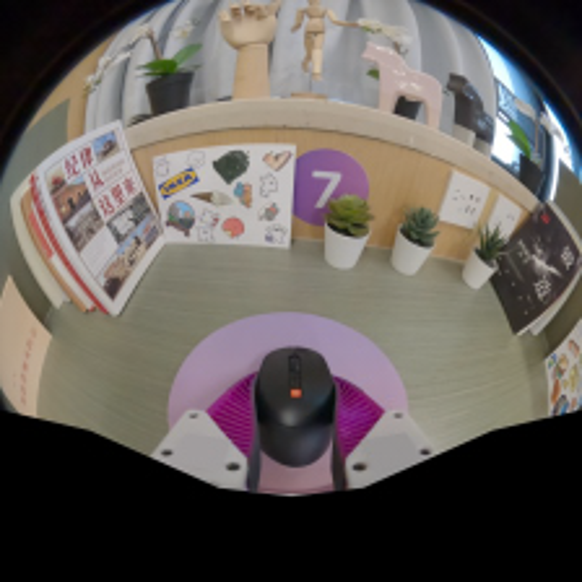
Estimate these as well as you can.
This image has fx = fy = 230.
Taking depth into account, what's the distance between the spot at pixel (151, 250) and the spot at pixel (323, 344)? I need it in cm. 29.0 centimeters.
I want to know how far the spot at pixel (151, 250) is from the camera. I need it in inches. 12.1 inches.
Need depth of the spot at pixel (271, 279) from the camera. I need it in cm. 29.3 centimeters.
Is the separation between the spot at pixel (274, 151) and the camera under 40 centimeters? Yes.
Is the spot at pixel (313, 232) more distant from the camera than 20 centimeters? Yes.
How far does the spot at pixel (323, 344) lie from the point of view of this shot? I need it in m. 0.227 meters.
